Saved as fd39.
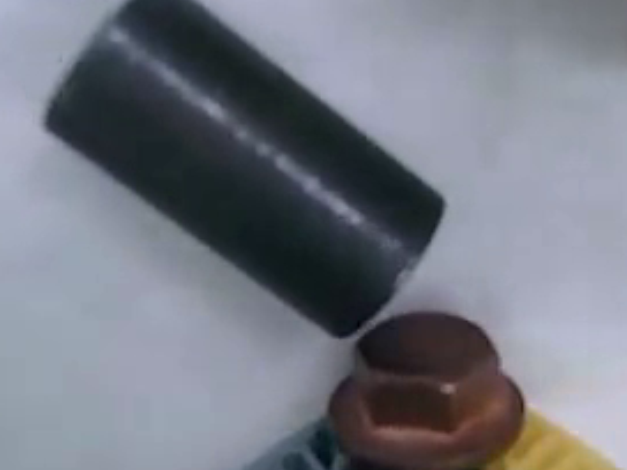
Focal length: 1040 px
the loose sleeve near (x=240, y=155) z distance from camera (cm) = 10
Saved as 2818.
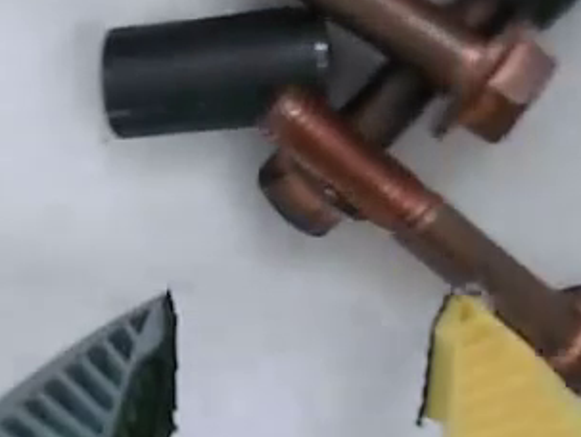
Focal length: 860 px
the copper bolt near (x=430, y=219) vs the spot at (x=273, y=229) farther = spot at (x=273, y=229)
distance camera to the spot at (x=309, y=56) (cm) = 13
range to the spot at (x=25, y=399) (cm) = 10
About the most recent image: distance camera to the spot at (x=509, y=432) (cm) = 10
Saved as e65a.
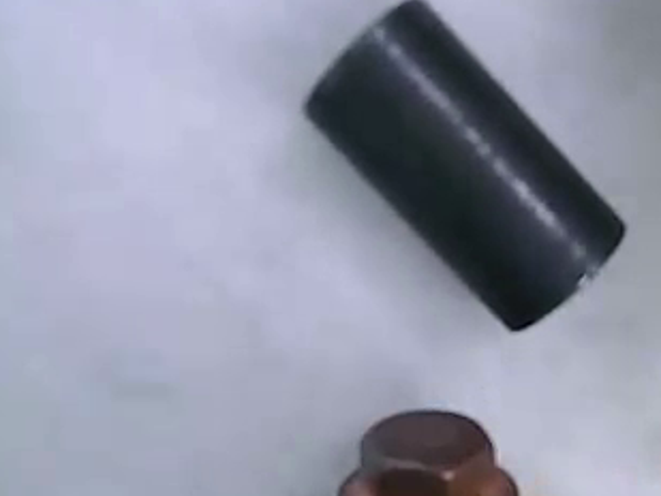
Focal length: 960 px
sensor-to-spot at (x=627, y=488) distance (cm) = 13
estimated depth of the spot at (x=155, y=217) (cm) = 14
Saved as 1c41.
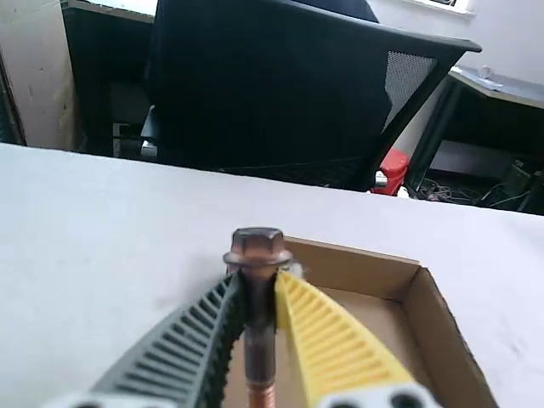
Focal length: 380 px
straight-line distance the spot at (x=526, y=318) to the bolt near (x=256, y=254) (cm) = 32
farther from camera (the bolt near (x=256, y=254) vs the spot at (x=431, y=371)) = spot at (x=431, y=371)
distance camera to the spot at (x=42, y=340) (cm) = 23
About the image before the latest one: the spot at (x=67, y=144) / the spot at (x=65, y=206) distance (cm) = 1
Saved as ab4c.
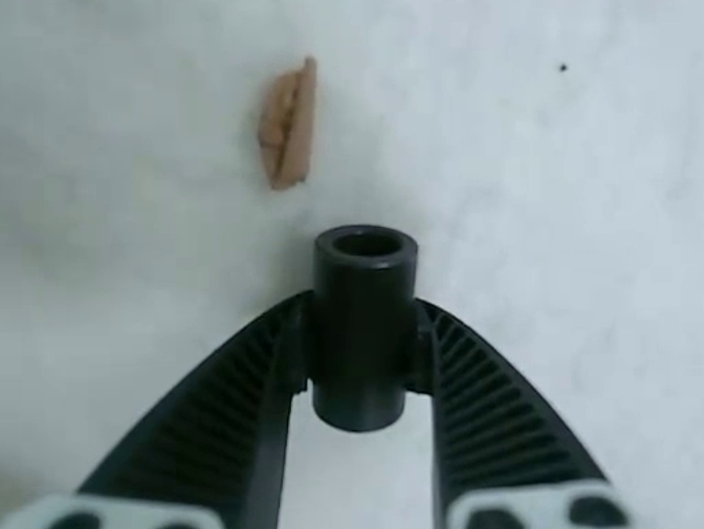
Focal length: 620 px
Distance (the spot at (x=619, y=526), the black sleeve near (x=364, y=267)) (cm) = 5
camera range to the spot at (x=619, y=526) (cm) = 7
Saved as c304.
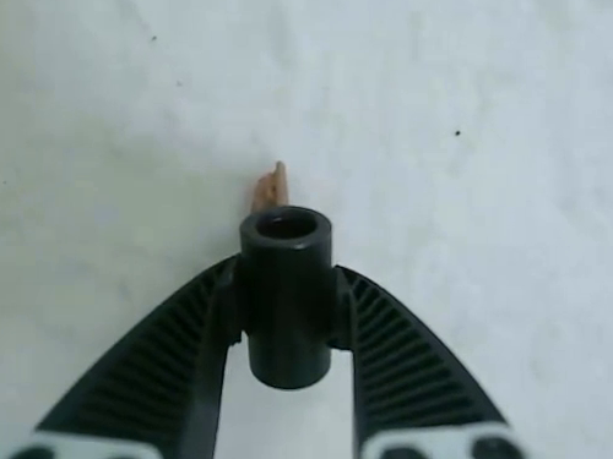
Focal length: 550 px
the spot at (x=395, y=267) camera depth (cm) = 14
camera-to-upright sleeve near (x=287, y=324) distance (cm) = 12
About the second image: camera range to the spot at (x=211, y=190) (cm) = 16
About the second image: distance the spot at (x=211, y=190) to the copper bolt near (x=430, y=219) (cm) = 4
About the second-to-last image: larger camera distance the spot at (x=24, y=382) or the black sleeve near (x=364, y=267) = spot at (x=24, y=382)
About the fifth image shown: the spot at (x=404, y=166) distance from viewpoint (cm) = 11
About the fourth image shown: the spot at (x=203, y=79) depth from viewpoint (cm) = 55
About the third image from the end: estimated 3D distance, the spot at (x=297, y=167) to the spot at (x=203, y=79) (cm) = 22
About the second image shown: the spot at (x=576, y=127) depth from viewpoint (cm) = 15
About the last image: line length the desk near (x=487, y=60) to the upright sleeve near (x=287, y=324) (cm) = 8
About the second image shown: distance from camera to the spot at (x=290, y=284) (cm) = 16
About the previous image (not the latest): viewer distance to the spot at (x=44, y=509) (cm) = 8
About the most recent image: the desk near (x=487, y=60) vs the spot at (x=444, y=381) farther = desk near (x=487, y=60)
